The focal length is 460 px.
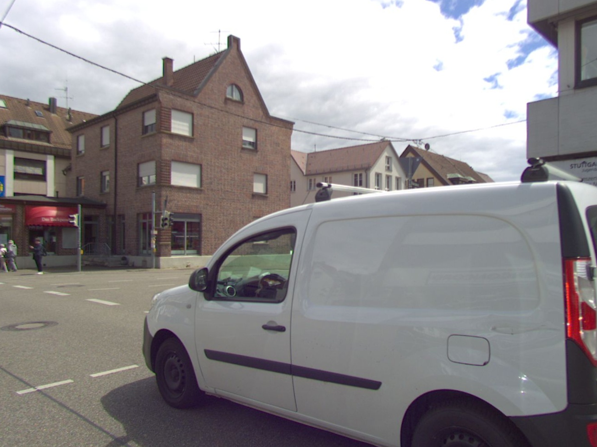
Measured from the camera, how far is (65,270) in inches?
1039

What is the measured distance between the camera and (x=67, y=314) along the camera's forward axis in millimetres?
9627

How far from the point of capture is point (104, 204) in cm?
3043

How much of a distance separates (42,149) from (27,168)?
2112 millimetres

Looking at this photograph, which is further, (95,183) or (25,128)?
(25,128)

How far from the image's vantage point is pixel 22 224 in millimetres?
26863

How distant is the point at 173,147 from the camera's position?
26.5m

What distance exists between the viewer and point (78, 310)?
32.7 feet

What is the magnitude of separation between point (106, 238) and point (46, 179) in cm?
1679

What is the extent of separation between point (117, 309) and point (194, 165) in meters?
18.3

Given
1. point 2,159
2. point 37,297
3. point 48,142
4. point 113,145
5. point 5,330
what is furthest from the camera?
point 48,142

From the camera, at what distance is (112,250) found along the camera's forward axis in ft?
95.6

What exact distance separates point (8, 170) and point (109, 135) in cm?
1626

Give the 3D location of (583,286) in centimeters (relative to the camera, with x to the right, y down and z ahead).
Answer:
(125, 27, 198)

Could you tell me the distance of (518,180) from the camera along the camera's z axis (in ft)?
7.58

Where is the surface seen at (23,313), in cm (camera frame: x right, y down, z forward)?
(-577, 184, 966)

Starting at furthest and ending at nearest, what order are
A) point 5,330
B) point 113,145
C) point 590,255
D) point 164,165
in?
point 113,145 > point 164,165 > point 5,330 > point 590,255

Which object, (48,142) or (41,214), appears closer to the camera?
(41,214)

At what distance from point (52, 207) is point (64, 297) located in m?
18.0

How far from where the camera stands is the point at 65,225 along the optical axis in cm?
2767

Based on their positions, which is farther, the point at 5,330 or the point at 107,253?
the point at 107,253

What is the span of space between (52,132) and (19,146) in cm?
497

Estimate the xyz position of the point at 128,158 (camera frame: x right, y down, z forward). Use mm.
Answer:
(-10431, -3888, 28395)
